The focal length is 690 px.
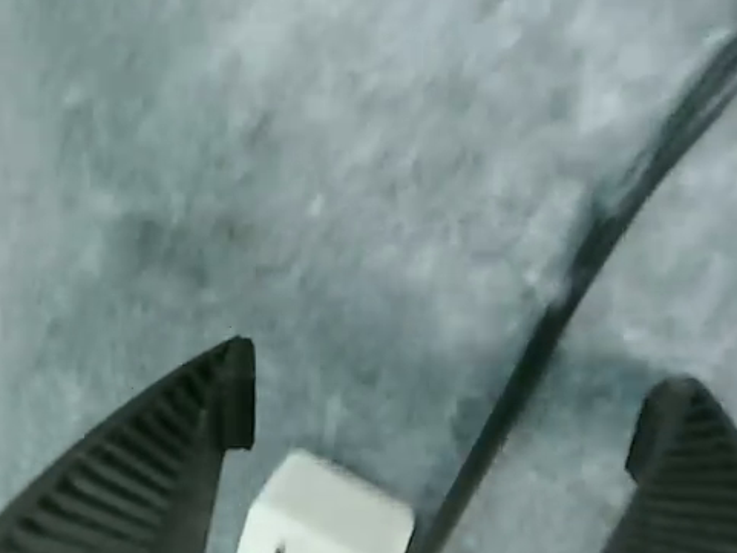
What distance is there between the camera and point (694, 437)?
10.1 cm

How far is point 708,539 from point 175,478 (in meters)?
0.065

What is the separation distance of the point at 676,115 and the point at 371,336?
73mm

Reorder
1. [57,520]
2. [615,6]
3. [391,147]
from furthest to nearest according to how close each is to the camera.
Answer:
[391,147], [615,6], [57,520]

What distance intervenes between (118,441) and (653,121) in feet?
0.304

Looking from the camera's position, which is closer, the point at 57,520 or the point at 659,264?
the point at 57,520

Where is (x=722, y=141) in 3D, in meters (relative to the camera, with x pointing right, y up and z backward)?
(0.053, 0.020, -0.108)

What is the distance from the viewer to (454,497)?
154mm

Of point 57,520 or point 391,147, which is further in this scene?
point 391,147

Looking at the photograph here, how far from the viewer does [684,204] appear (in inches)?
4.46

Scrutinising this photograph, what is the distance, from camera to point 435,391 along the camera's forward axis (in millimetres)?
149

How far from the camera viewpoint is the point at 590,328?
0.420 ft

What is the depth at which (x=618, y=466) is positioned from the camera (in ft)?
0.449

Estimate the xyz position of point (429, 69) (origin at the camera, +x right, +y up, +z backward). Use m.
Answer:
(0.011, 0.037, -0.124)

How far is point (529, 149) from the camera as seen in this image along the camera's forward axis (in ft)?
0.396

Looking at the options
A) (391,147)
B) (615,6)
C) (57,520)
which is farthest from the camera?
(391,147)

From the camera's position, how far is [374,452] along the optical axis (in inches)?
6.44

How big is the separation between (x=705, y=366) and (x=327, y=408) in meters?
0.080

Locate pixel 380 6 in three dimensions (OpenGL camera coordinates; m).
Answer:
(0.002, 0.049, -0.123)

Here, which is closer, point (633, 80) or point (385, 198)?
point (633, 80)

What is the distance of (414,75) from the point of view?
125 mm

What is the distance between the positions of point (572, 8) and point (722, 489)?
72 millimetres

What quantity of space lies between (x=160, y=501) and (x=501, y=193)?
0.076 meters
